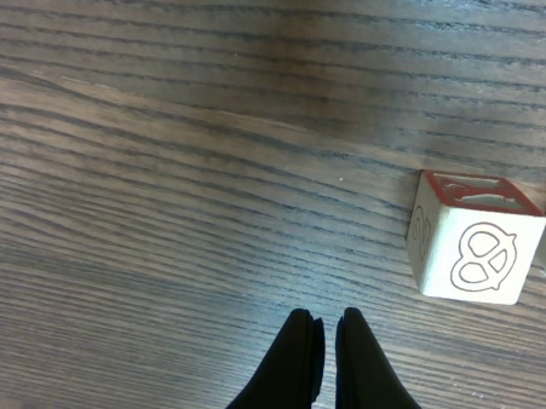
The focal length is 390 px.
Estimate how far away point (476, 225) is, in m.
0.110
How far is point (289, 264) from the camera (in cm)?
15.3
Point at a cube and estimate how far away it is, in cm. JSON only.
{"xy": [477, 223], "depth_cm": 10.9}
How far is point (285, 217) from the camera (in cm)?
14.5
